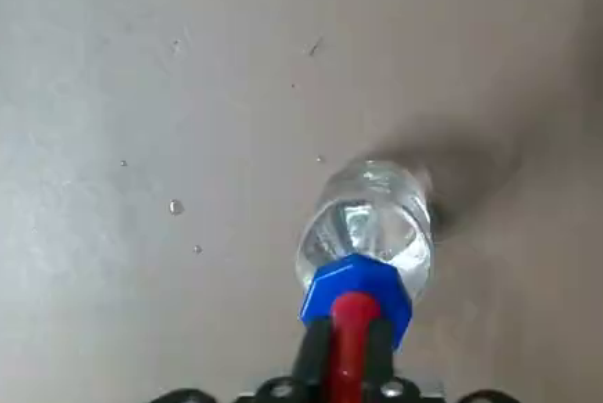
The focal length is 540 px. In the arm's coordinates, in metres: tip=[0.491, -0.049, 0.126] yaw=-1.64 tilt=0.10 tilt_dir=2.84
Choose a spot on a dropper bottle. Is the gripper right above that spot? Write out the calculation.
Dropper bottle: pixel (368, 233)
Going straight down, the gripper lands at: (372, 210)
Offset right in the image ≈ 0.002 m
Offset up in the image ≈ 0.013 m (as if seen from straight overhead; perspective puts the point's pixel below the landing spot)
Image right, in the arm's axes = (cos(yaw), sin(yaw)) = (cos(-1.64), sin(-1.64)) = (-0.069, -0.998)
Image up, in the arm's axes = (-sin(yaw), cos(yaw)) = (0.998, -0.069)
Move = offset right × image right + offset up × image up = 0.002 × (-0.069, -0.998) + 0.013 × (0.998, -0.069) = (0.013, -0.003) m
Target = tip + move = (0.491, -0.049) + (0.013, -0.003) = (0.504, -0.052) m
Length of the move = √(0.013² + (-0.003)²) = 0.013 m
Lined up (within 0.02 m)? 0.013 < 0.02, so yes
